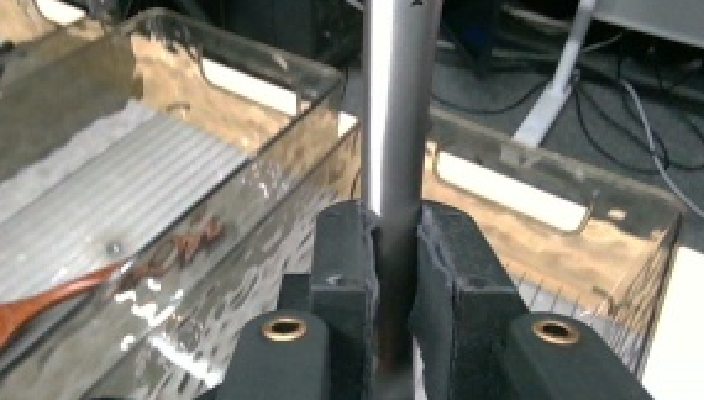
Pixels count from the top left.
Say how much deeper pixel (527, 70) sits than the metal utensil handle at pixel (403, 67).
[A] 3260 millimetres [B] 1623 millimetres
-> [B]
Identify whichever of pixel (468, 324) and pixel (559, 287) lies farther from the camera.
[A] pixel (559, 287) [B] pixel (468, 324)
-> [A]
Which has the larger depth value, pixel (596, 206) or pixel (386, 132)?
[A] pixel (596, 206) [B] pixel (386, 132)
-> [A]
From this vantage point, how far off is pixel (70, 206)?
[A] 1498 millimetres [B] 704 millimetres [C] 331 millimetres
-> [C]
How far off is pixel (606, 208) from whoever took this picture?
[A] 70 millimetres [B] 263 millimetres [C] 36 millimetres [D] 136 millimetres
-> [B]
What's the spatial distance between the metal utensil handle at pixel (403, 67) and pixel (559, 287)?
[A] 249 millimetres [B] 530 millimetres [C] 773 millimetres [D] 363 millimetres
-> [A]
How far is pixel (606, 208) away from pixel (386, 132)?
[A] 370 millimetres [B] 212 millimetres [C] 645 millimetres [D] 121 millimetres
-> [B]
